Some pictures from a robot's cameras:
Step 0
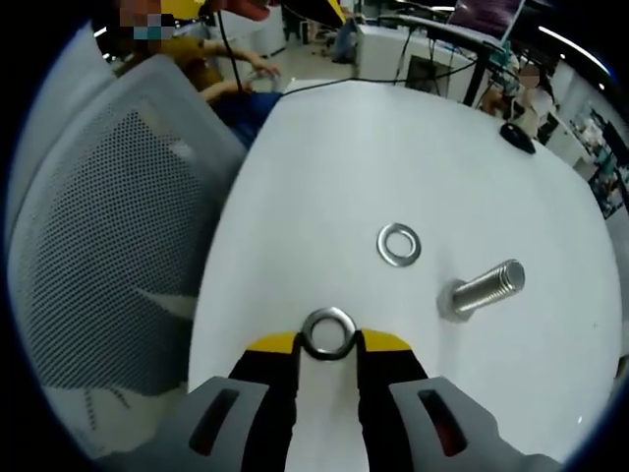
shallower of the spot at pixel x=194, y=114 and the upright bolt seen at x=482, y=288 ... The upright bolt seen at x=482, y=288.
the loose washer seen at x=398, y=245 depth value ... 15.5 centimetres.
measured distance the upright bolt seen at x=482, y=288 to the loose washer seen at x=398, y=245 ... 7.5 centimetres.
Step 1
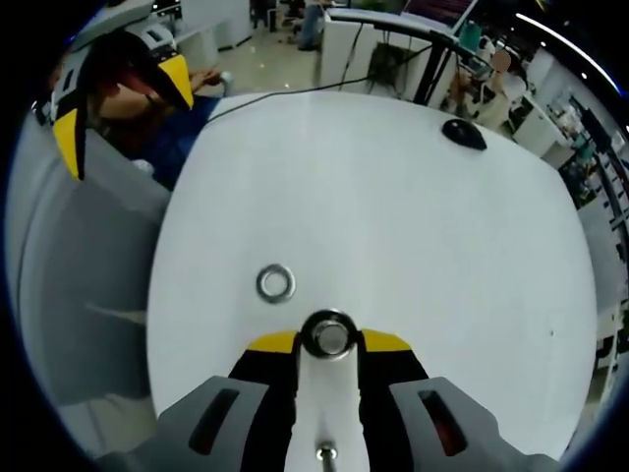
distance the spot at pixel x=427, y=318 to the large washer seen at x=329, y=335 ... 11.3 centimetres.
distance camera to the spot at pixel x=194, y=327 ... 16.1 centimetres.
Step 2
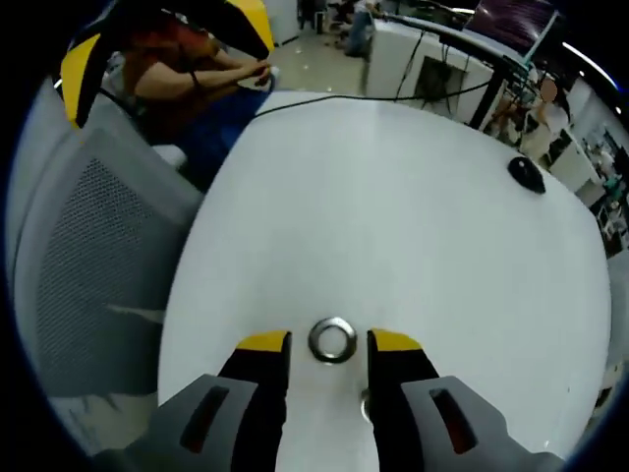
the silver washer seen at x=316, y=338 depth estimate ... 14.2 centimetres.
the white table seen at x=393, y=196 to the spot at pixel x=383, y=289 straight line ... 9.4 centimetres.
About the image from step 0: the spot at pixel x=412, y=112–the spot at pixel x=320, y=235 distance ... 25.6 centimetres.
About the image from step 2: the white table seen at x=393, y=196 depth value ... 19.7 centimetres.
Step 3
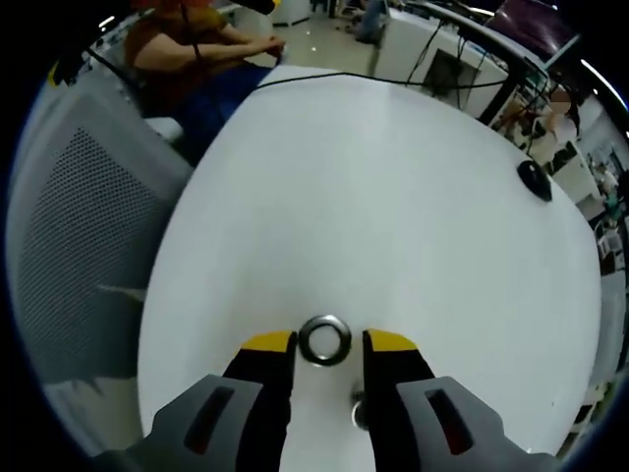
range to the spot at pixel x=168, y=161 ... 14.6 centimetres.
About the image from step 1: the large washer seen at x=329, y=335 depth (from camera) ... 12.5 centimetres.
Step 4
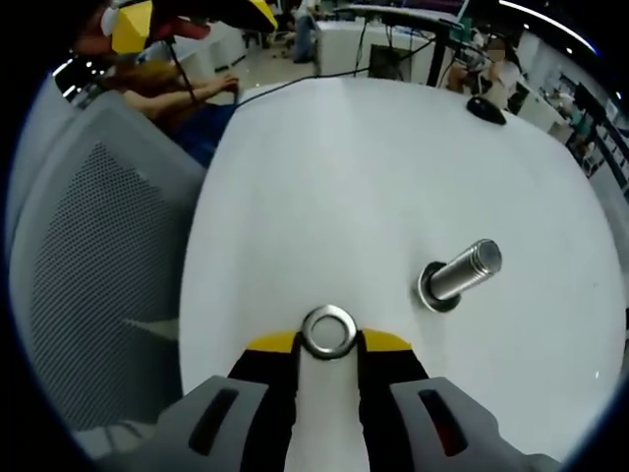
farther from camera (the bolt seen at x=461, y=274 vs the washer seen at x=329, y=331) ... The washer.
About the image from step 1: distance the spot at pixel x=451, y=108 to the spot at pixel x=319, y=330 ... 216.1 centimetres.
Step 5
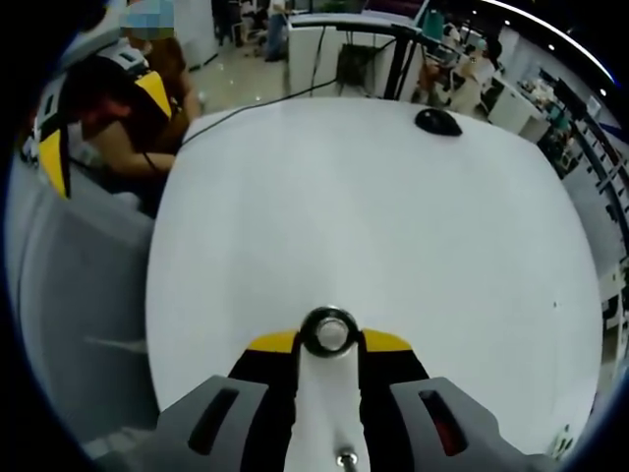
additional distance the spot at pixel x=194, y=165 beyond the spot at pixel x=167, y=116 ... 15.6 centimetres.
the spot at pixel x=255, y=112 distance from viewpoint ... 30.8 centimetres.
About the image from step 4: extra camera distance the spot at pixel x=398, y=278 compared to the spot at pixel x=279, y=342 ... 5.1 centimetres.
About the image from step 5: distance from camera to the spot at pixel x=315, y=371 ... 15.3 centimetres.
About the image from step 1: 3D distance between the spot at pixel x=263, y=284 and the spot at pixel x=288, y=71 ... 267.4 centimetres.
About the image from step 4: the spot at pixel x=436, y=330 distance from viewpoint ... 12.0 centimetres.
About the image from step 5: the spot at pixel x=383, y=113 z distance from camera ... 32.4 centimetres.
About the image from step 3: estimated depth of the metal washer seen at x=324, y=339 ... 12.9 centimetres.
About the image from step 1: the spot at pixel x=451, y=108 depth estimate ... 137.9 centimetres.
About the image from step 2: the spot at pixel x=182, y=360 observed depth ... 12.8 centimetres.
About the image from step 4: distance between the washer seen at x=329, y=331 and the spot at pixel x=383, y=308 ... 3.9 centimetres.
